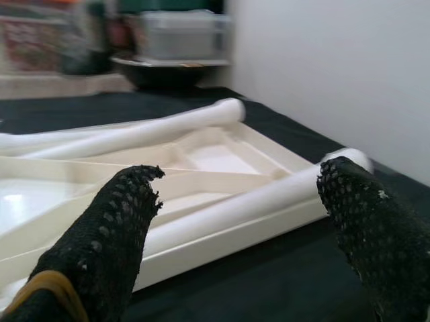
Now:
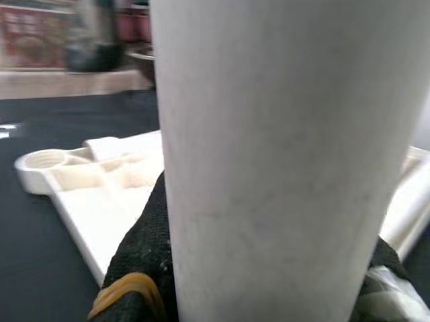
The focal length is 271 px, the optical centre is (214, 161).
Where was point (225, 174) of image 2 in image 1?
out of view
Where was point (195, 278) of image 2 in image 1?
out of view
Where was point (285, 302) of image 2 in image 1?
out of view
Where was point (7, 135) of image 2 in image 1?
out of view
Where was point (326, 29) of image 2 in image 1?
out of view
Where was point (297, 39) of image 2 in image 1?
out of view
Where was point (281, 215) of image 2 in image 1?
out of view
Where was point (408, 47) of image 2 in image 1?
out of view
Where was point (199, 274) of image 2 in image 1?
out of view
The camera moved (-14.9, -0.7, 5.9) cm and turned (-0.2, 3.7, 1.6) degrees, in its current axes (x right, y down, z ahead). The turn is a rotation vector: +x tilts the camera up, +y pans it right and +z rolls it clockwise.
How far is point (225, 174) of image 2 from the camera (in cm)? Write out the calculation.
Match in image 1: out of view, so can't triangulate
Estimated depth ≈ 5.0 cm
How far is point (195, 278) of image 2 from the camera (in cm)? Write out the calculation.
Match in image 1: out of view, so can't triangulate
Estimated depth ≈ 6.2 cm
